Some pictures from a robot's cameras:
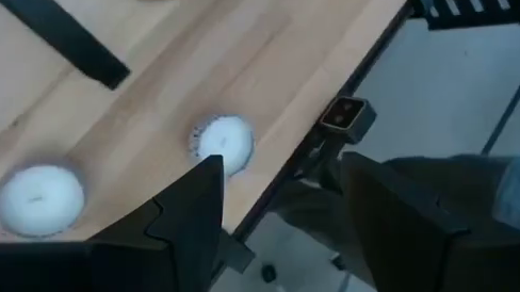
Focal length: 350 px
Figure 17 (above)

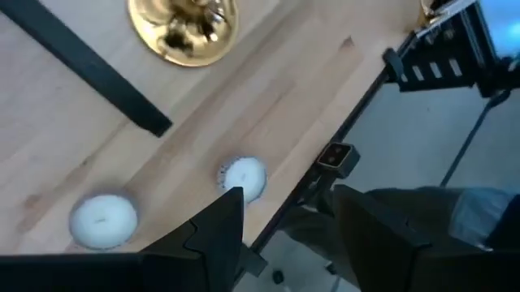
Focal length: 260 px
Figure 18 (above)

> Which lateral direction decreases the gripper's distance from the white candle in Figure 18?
left
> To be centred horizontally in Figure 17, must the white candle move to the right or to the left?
right
